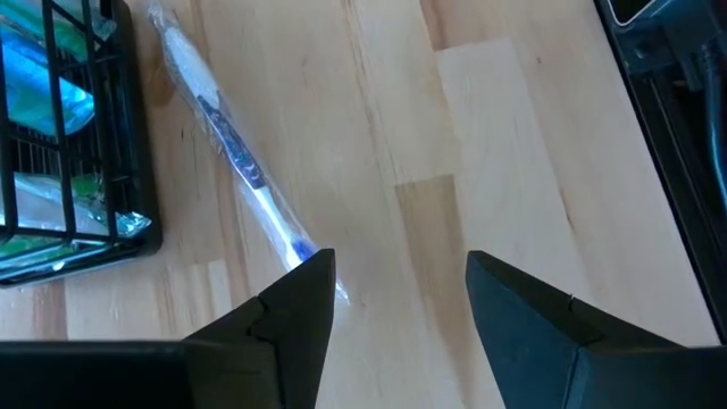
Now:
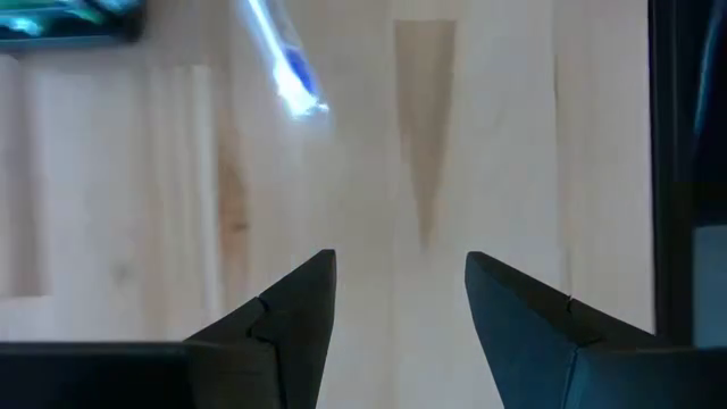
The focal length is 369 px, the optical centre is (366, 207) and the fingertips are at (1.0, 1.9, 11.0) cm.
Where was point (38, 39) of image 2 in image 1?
[71, 273]
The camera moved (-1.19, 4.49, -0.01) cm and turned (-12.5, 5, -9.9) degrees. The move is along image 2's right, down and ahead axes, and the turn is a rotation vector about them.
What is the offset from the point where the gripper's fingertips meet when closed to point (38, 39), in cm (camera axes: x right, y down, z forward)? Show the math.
Same point in image 1: (71, 273)
Lens distortion: small
With the camera's turn undone = (71, 273) rotated by (12.5, -5, 9.9) degrees = (14, 136)
Shift in y = 136 - 39 = 97 px
Pixels from centre = 136 - 207 = -71 px
Depth = (focal length * move down - pixels from centre * move ahead) / shift = (369 * 4.49 - (-71) * (-0.01)) / 97 = (1656.81 - 0.71) / 97 = 1656.1 / 97 = 17.1 cm
Right of the camera: about -15.4 cm
Down from the camera: about -7.9 cm
From the fingertips = (right, down, depth) - fingertips = (-15.4, -7.9, 17.1) - (1.0, 1.9, 11.0) = (-16.4, -9.8, 6.1) cm
Between the fingers? no
